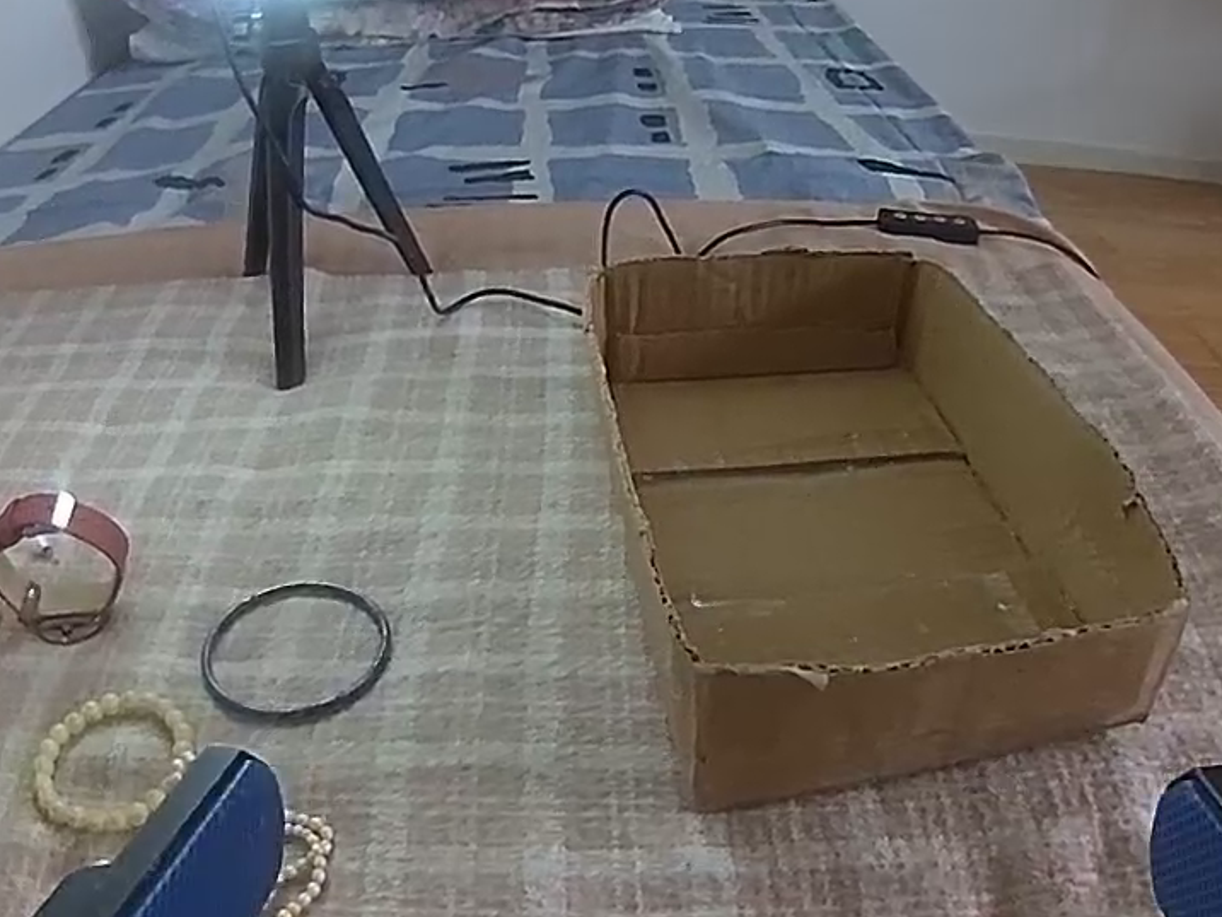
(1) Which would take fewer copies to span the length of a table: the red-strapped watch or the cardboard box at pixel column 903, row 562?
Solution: the cardboard box
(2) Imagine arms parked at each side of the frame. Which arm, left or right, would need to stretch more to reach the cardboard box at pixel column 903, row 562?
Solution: left
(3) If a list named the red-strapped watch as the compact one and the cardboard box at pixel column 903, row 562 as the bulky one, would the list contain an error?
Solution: no
